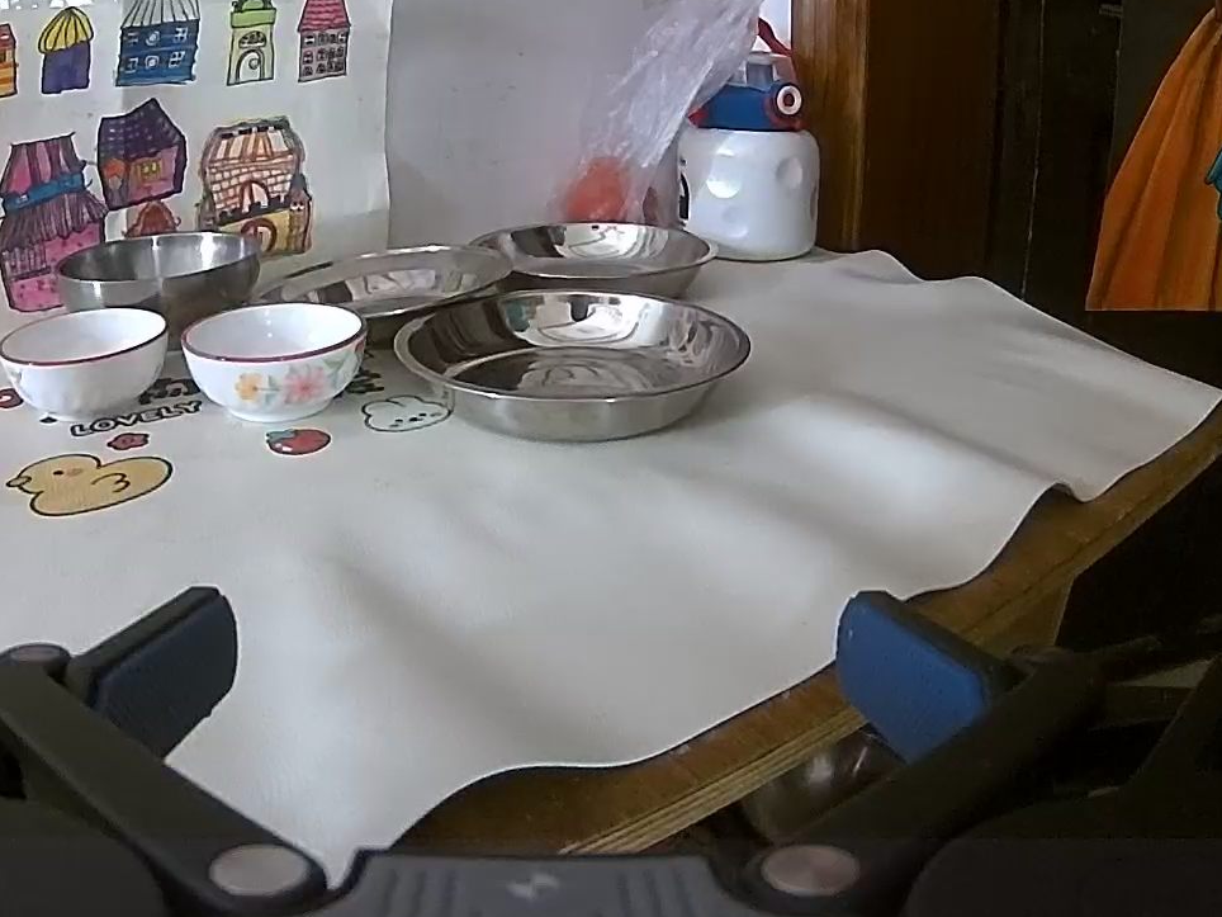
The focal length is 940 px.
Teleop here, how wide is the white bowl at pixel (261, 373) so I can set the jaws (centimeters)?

about 7.8 cm

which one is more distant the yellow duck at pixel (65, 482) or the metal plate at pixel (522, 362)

the metal plate

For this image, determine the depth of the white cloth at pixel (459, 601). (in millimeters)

about 286 mm

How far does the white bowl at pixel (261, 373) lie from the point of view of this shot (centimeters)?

about 39.2 cm

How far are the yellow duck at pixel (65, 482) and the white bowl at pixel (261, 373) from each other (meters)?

about 0.098 m

